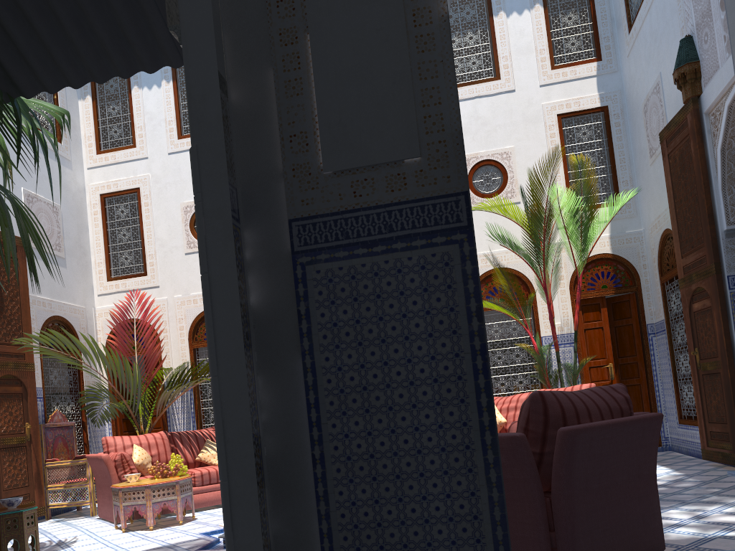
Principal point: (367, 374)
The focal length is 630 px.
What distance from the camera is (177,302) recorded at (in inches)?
263

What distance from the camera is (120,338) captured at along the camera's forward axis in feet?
18.9

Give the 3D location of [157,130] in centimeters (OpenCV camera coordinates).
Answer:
(-227, -265, 680)

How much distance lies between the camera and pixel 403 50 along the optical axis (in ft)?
5.32

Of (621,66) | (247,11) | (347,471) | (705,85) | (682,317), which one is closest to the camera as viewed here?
(347,471)

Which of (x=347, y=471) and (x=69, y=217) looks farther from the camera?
(x=69, y=217)

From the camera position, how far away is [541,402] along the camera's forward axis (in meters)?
2.17

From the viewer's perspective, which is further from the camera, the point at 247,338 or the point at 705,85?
the point at 705,85

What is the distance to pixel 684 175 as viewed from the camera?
445cm

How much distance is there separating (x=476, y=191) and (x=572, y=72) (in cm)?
144

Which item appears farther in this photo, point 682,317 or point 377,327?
point 682,317

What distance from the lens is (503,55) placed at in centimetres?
619

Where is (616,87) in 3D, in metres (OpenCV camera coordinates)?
(2.38, -2.74, 6.01)

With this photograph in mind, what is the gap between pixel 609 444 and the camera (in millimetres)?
2197

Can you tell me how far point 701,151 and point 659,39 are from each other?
133cm

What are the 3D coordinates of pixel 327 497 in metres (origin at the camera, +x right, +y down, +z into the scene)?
(-0.10, 0.32, 1.62)

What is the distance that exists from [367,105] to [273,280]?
0.52 meters

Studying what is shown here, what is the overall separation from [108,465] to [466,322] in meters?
3.97

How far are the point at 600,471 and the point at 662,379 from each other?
4.13 meters

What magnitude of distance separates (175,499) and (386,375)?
3317 mm

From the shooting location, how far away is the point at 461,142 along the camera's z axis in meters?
1.59

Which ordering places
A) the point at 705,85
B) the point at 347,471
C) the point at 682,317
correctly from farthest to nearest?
the point at 682,317 → the point at 705,85 → the point at 347,471

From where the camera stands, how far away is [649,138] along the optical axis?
5408 mm
